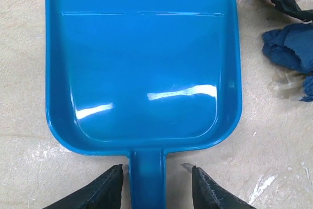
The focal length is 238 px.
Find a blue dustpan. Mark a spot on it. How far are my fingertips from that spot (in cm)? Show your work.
Where the fingertips would meet: pixel (156, 172), depth ≈ 14.8 cm
Blue dustpan: pixel (141, 81), depth ≈ 15.9 cm
Ahead = object depth - fingertip depth = 15.9 - 14.8 = 1.1 cm
Right of the fingertips ≈ -1.1 cm
Down from the fingertips ≈ -5.9 cm
Distance = √(ahead² + right² + down²) = √(1.1² + (-1.1)² + (-5.9)²) = 6.1 cm
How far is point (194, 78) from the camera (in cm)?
16.2
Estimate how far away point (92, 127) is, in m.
0.154
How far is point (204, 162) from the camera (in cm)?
16.1
